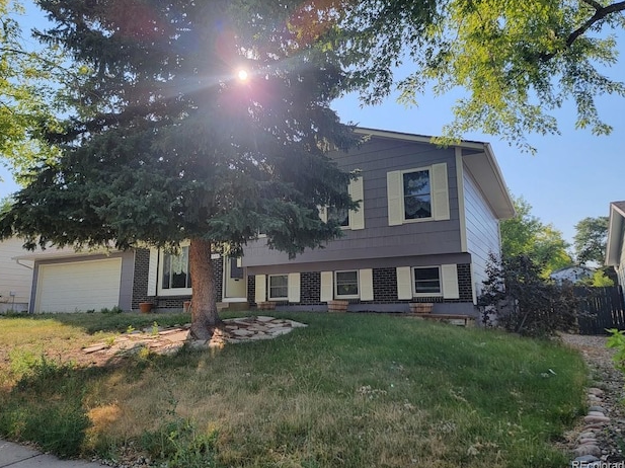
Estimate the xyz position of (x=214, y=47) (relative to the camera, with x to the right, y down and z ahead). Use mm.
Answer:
(-1683, -3202, 7076)

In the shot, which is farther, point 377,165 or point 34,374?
point 377,165

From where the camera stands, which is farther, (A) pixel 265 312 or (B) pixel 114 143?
(A) pixel 265 312

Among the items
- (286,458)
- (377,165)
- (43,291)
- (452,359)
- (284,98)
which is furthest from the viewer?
(43,291)

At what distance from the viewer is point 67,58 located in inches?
335

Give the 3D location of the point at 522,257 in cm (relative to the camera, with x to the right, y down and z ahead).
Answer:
(570, 65, 1129)

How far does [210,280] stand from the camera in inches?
324

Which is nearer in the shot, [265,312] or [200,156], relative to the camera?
[200,156]

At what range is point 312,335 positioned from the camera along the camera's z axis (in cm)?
762

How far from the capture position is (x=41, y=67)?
8.61 m

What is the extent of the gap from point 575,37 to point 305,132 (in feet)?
15.4

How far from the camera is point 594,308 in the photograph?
51.3 feet

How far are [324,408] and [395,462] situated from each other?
1177 millimetres

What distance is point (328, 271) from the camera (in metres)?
13.7

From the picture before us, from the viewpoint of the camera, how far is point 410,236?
40.3 ft

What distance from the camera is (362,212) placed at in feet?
43.3

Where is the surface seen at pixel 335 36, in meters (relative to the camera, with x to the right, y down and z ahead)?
(0.31, -2.62, 5.50)

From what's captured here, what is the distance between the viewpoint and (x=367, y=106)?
697 cm

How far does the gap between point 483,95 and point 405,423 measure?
6230 mm

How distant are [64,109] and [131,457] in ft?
23.0

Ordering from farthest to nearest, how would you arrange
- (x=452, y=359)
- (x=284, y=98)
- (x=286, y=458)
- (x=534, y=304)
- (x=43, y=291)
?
(x=43, y=291)
(x=534, y=304)
(x=284, y=98)
(x=452, y=359)
(x=286, y=458)

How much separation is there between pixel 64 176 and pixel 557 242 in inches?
1439

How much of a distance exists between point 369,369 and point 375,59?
4503 millimetres
